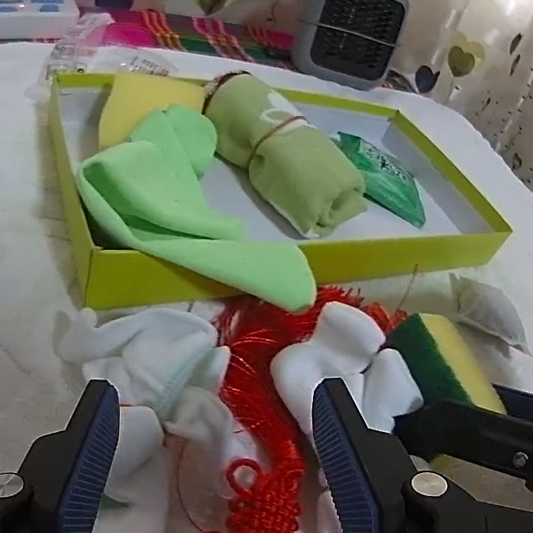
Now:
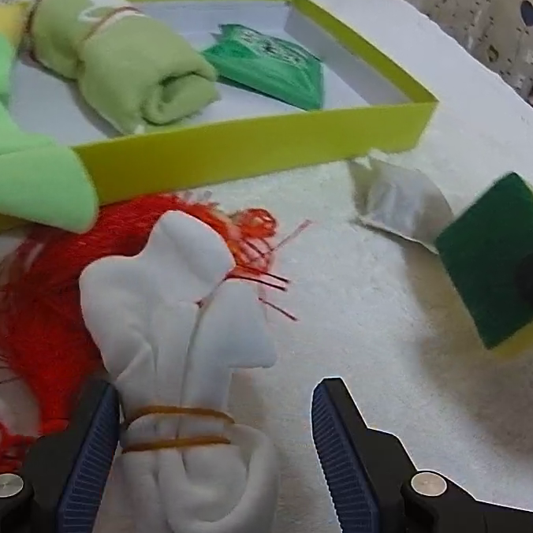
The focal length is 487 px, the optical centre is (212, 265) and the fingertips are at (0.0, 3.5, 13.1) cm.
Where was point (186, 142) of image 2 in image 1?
[354, 249]
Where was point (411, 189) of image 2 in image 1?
[494, 301]
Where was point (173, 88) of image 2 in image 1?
[341, 199]
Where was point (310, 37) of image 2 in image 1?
[404, 152]
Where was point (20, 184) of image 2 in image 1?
[262, 269]
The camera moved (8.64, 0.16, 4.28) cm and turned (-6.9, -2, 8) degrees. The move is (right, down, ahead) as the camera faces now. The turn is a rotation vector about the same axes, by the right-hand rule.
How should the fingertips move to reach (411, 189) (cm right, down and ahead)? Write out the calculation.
Same point in image 1: (494, 301)
Lens distortion: too large to triangulate
Estimated depth ≈ 20.2 cm
Right of the camera ≈ 8.8 cm
Down from the camera ≈ -3.4 cm
Offset = (right, down, depth) − fingertips = (8.8, -3.4, 20.2) − (0.0, 3.5, 13.1) = (8.8, -6.9, 7.1) cm
Between the fingers? no
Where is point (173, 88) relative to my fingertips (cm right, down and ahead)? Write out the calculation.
Same point in image 1: (341, 199)
Lens distortion: small
Without the rotation = (341, 199) rotated by (6.9, 2, -8) degrees = (348, 118)
Shift in x = 348 − 173 = 175 px
Pixels from centre = 348 − 212 = 136 px
Depth = (focal length × move right − pixels from centre × move ahead) ÷ shift = (487 × 8.64 − 136 × 4.28) ÷ 175 = (4207.68 − 582.08) ÷ 175 = 3625.6 ÷ 175 = 20.7 cm
Right of the camera ≈ -1.7 cm
Down from the camera ≈ -7.9 cm
Offset = (right, down, depth) − fingertips = (-1.7, -7.9, 20.7) − (0.0, 3.5, 13.1) = (-1.7, -11.4, 7.6) cm
Between the fingers? no
